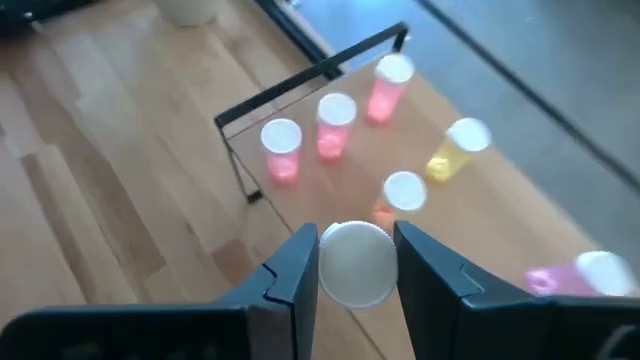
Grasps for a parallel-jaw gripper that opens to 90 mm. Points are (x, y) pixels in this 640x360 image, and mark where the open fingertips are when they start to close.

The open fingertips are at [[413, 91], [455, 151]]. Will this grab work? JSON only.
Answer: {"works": false, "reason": "finger_hits_object"}

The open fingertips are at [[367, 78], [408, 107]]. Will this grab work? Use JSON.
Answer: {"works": true}

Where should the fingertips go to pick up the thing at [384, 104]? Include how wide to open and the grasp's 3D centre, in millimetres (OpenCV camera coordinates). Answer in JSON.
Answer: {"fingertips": [[358, 83], [413, 103]], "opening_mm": 50, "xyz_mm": [50, -74, 274]}

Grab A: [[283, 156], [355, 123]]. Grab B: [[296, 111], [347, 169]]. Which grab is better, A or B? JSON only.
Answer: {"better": "B", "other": "blocked"}

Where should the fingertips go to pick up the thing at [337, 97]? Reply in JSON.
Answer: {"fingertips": [[303, 127], [362, 139]]}

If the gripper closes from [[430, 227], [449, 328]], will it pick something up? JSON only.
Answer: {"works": false, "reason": "misses"}

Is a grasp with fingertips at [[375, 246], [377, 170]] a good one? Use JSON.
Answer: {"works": true}

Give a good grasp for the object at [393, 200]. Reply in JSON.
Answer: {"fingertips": [[364, 188], [421, 230]]}

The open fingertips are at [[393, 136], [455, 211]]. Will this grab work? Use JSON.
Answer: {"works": false, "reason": "misses"}

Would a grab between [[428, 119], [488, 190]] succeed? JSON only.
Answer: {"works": true}

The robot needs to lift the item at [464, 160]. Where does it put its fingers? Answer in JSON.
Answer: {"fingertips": [[427, 136], [478, 175]]}

